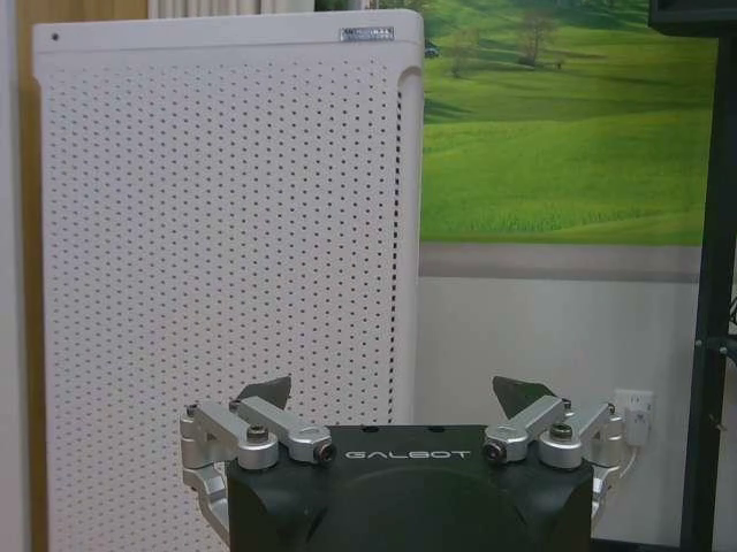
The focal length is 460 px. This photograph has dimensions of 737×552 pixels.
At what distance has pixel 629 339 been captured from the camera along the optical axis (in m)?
1.043

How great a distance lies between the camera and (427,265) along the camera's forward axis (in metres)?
1.100

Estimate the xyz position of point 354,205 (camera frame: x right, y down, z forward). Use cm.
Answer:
(-2.0, -10.2, 60.3)

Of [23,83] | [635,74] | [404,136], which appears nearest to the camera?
[404,136]

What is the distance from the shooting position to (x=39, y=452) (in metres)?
0.744

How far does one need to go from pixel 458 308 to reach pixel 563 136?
1.524 ft

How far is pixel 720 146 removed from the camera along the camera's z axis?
2.857 ft

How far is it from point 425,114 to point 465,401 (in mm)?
702

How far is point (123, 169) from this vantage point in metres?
0.638

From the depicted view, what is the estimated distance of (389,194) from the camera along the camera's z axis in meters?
0.597

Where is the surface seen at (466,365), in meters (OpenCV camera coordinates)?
(0.239, 0.202, 1.105)

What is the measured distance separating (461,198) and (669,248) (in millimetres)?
481

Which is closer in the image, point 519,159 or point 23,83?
point 23,83

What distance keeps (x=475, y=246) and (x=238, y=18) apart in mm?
693

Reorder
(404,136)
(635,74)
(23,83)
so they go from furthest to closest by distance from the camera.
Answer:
1. (635,74)
2. (23,83)
3. (404,136)

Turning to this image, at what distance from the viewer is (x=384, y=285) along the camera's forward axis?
60.4 cm

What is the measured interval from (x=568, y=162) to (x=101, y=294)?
0.972m

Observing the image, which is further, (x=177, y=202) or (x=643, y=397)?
(x=643, y=397)

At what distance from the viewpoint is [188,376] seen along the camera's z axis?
647mm

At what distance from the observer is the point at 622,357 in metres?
1.048

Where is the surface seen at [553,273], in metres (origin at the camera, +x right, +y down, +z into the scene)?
(0.431, -0.021, 1.058)

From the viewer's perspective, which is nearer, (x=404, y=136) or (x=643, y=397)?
(x=404, y=136)

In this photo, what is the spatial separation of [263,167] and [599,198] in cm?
78.9
